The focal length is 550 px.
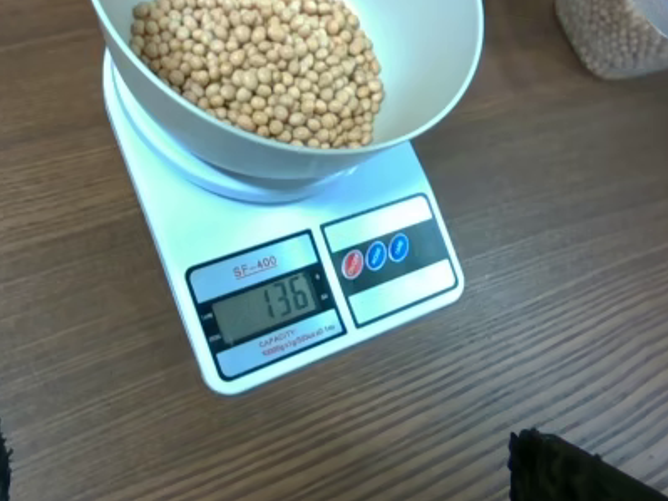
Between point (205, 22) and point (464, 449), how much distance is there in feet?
0.819

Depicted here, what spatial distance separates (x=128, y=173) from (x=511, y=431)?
0.805 ft

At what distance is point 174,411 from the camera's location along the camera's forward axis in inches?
9.59

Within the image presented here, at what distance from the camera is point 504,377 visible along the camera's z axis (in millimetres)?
312

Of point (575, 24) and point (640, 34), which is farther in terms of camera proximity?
point (575, 24)

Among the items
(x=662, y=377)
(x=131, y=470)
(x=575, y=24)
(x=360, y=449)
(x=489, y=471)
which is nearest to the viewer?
(x=131, y=470)

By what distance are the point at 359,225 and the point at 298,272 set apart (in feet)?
0.138

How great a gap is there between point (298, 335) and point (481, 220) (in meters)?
0.144

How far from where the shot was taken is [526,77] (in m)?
0.389

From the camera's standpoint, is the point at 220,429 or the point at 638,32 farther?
the point at 638,32

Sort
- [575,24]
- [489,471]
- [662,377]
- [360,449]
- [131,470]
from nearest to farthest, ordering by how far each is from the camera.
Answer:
[131,470] → [360,449] → [489,471] → [662,377] → [575,24]

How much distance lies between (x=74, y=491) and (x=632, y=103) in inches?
17.13

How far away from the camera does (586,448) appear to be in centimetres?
31.7

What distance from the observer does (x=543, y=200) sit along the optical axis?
1.185 feet

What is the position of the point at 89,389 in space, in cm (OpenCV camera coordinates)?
(-11.1, 6.3, 23.3)

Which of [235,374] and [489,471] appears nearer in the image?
[235,374]

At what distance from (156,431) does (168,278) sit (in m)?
0.070

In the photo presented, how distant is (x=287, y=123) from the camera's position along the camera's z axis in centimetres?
25.8

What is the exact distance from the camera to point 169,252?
24.3cm

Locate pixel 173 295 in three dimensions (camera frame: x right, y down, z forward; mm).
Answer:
(-79, 22, 259)

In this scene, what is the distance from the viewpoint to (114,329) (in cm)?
24.5

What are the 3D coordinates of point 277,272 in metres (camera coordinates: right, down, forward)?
(-0.028, 0.011, 0.260)

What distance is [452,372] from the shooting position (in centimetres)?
30.1
